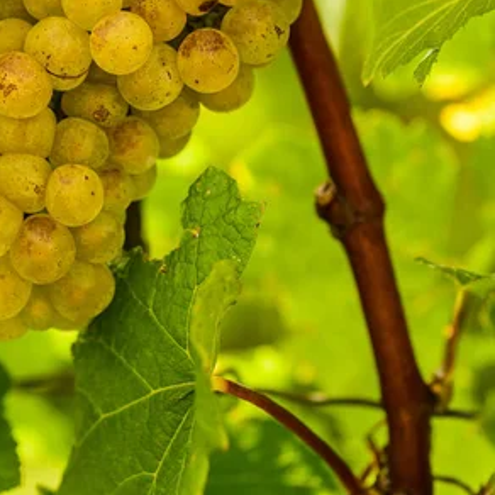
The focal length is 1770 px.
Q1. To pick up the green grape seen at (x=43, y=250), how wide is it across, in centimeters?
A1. 1.4 cm.

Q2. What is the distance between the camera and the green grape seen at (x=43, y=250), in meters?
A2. 0.369 m.

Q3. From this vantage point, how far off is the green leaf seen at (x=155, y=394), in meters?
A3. 0.385 m.

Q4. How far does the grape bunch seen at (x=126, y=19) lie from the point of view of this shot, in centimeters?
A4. 36.6 cm.

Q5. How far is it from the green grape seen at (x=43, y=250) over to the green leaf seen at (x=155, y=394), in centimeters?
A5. 4.3 cm.

